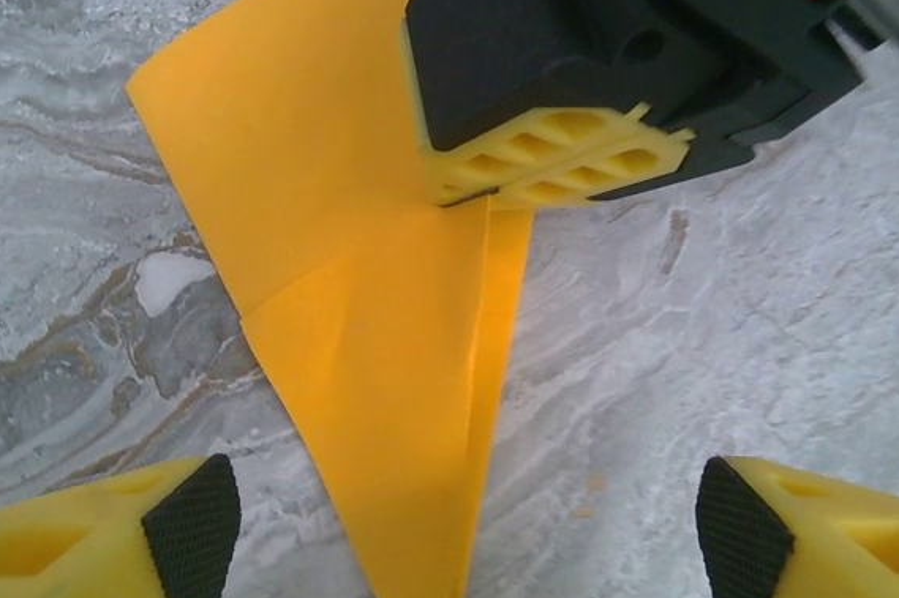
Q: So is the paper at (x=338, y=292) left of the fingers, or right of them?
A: Left.
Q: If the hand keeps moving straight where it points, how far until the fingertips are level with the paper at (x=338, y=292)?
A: 79 mm.
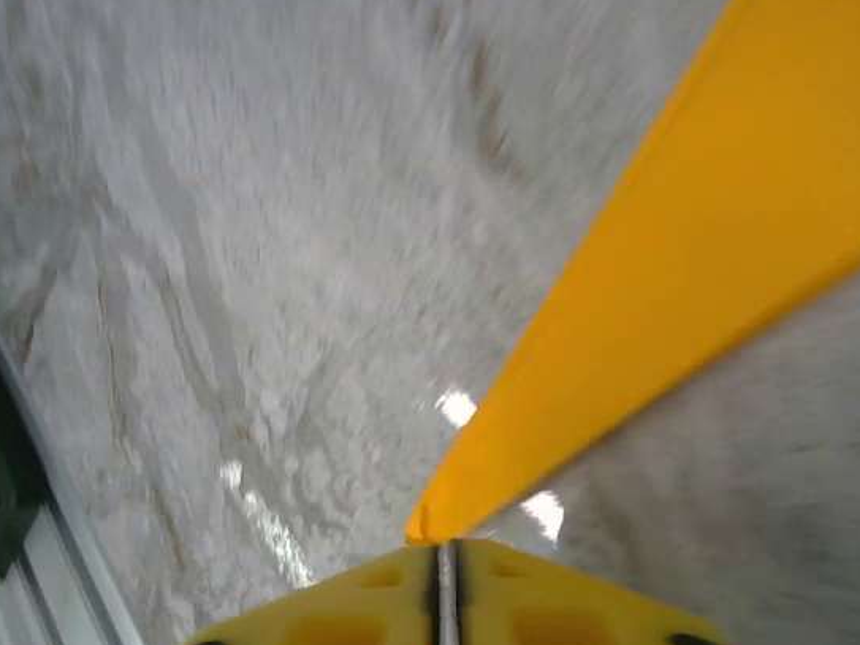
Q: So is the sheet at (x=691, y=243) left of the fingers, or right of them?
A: Right.
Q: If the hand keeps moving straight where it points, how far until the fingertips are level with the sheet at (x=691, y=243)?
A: 23 mm.
